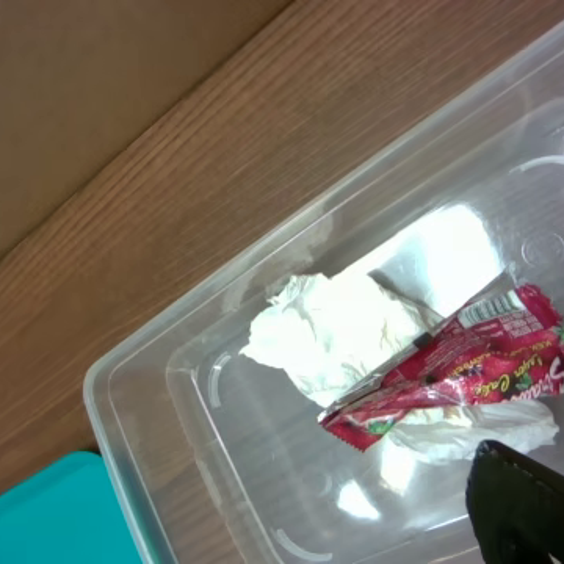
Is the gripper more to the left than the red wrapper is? yes
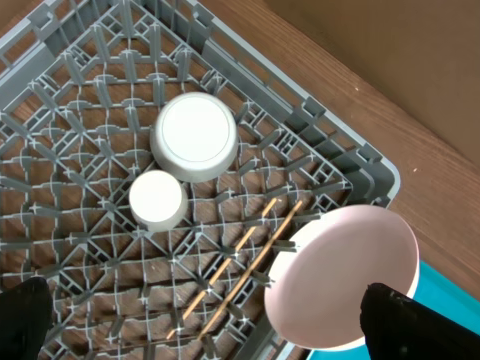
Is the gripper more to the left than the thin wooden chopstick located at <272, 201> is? yes
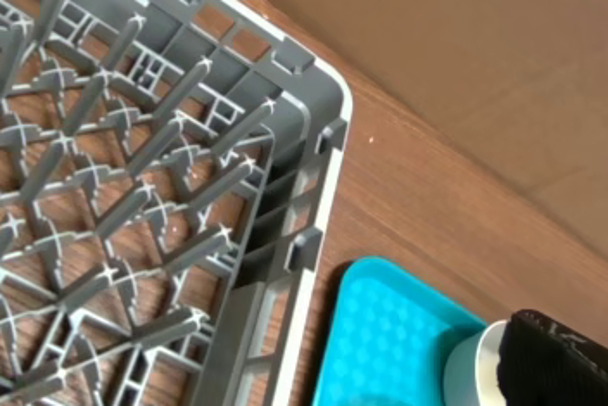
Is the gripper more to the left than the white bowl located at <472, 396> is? yes
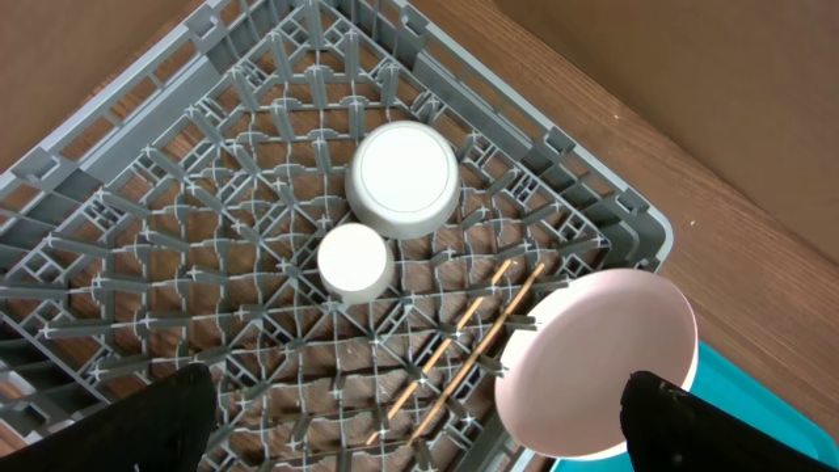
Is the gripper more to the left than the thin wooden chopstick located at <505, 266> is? yes
